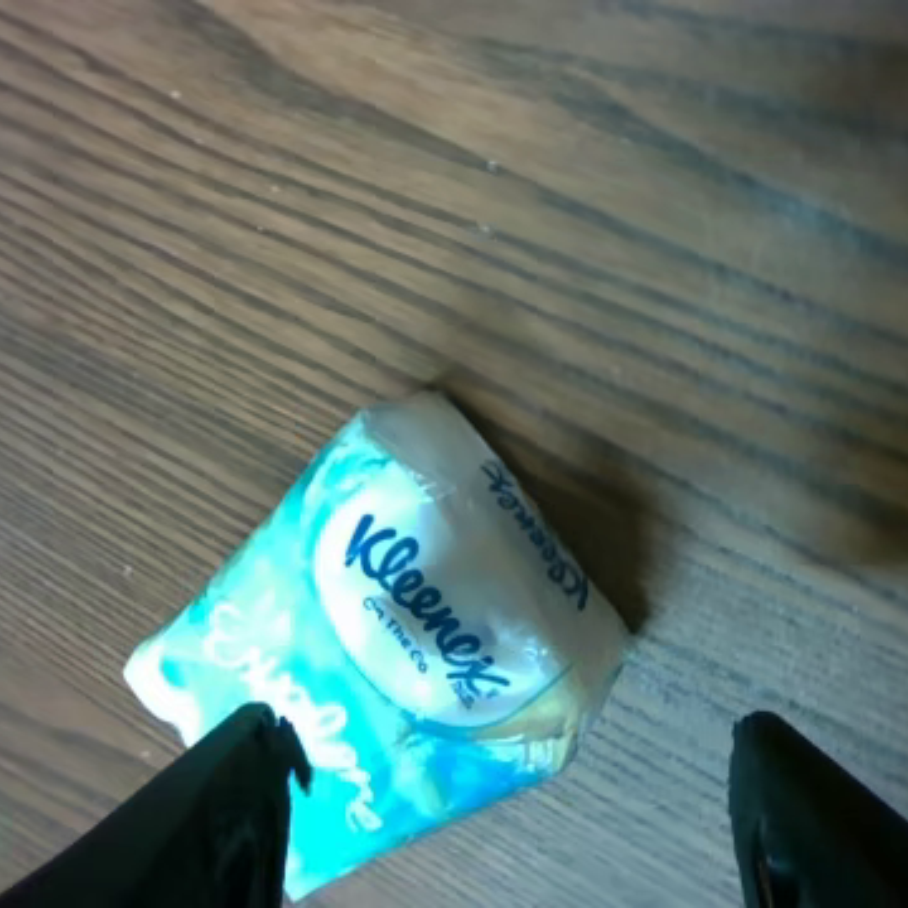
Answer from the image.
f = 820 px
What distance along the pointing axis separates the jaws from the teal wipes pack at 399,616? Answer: 1.8 cm
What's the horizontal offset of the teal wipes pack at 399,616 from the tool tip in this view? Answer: 1.7 cm left
